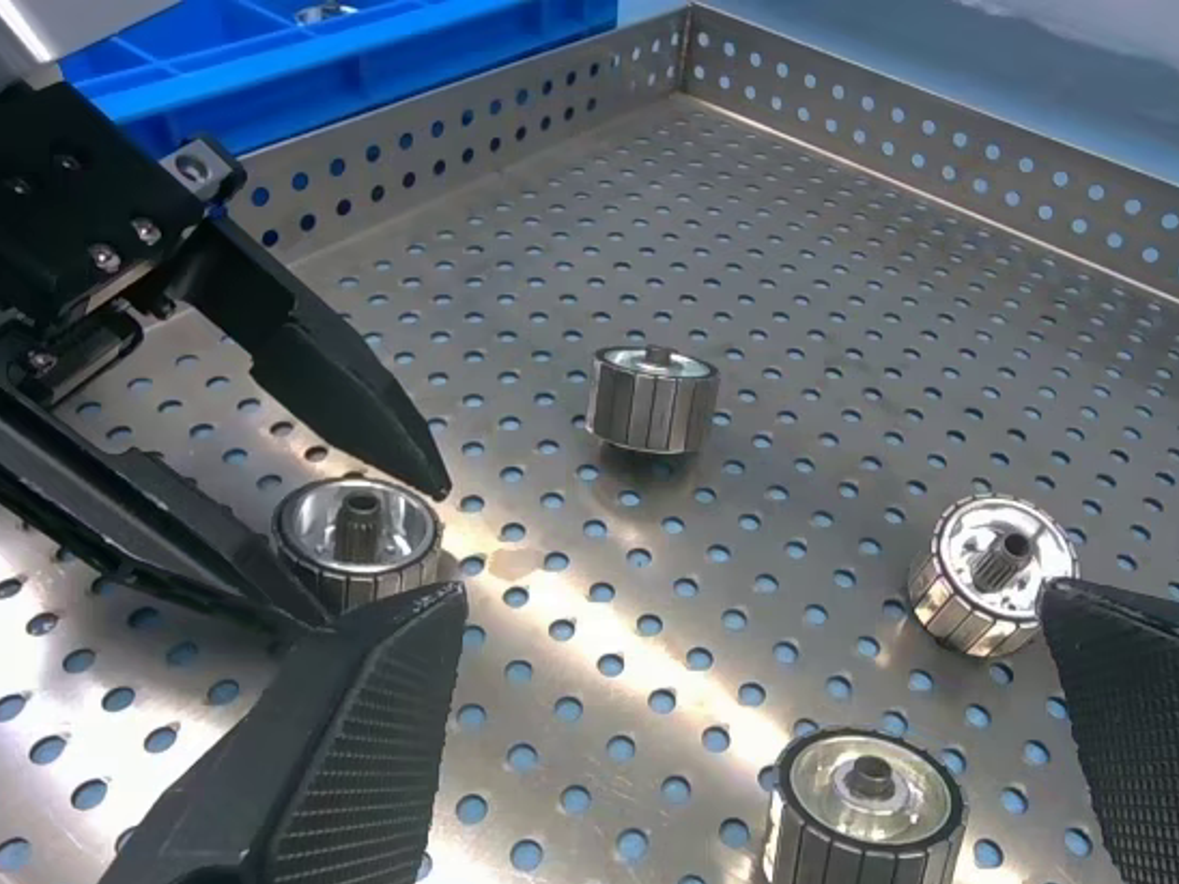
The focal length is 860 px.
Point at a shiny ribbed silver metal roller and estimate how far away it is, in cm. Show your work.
Position in the image: (868, 811)
Edge pixels: (770, 813), (957, 856)
Size in pixels = √((957 − 770)² + (856 − 813)²) = 192 px
True size ≈ 3.6 cm
Depth = focal length × true size ÷ size in pixels = 860 × 3.6 ÷ 192 = 16.1 cm
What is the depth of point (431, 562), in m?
0.216
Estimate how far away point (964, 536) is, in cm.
23.2
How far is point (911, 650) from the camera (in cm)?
22.9
